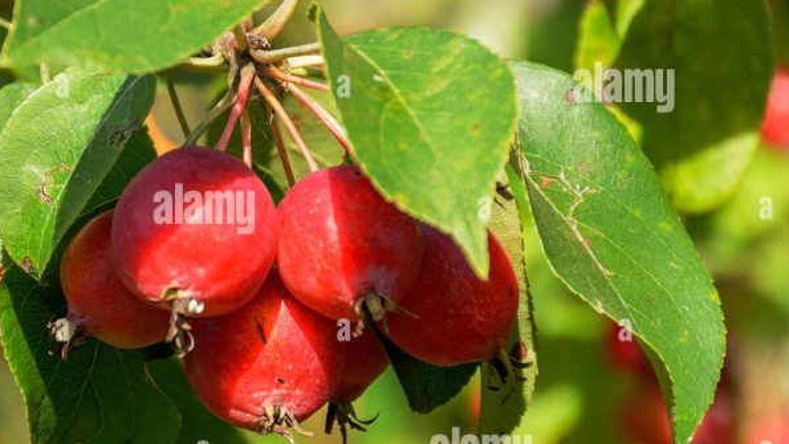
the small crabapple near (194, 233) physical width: 25 millimeters.
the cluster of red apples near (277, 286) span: 71 millimeters.
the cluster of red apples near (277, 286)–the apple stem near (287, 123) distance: 30 millimeters.
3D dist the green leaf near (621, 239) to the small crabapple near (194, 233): 75 millimeters.
